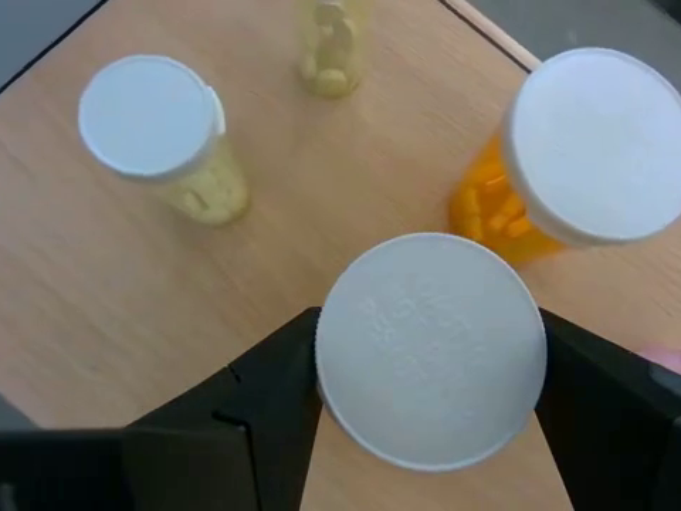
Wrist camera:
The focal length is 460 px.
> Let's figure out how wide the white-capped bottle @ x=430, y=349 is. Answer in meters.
0.045m
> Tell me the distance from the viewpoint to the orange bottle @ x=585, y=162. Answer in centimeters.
9.9cm
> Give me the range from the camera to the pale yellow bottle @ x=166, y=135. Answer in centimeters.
9.3cm
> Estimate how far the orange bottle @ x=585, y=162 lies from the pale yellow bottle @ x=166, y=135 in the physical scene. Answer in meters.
0.087m
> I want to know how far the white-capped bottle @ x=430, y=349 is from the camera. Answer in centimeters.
8.4cm
